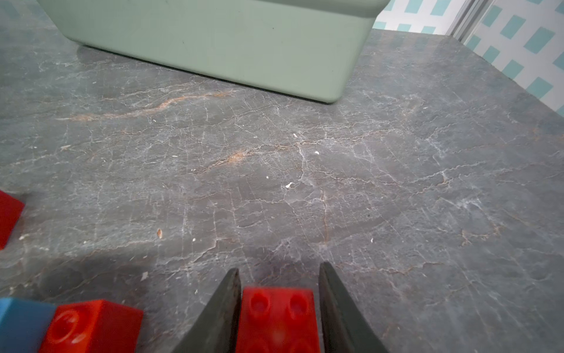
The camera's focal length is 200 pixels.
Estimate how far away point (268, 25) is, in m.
0.191
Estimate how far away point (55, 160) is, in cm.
16.7
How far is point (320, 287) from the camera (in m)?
0.108
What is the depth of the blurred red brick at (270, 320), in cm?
7.3
